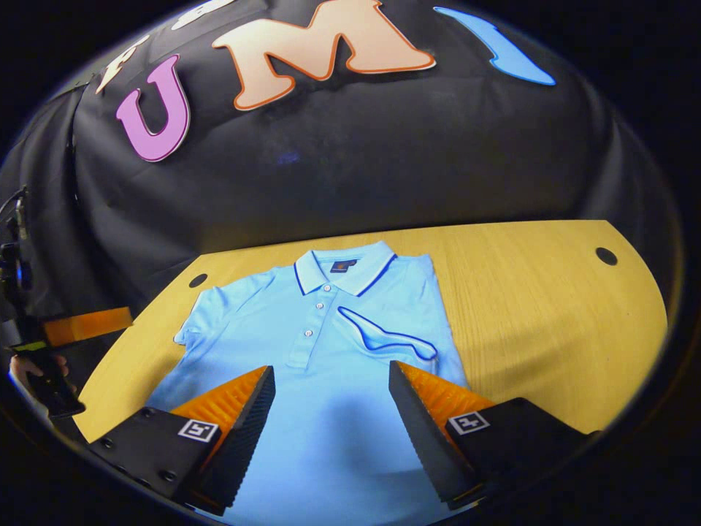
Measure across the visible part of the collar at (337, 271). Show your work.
Actual span ≈ 14.7 cm
Endpoints: (296, 277), (387, 266)
Span in pixels = √((387 − 296)² + (277 − 266)²) = 92 px
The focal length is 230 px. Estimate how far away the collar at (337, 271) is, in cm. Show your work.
Depth = focal length × actual span ÷ span in pixels = 230 × 14.7 ÷ 92 = 36.8 cm
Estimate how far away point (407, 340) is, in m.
0.20
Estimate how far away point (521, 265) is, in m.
0.26
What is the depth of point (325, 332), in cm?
27.2
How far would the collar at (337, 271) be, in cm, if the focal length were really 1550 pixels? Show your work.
Depth = focal length × actual span ÷ span in pixels = 1550 × 14.7 ÷ 92 = 247.7 cm
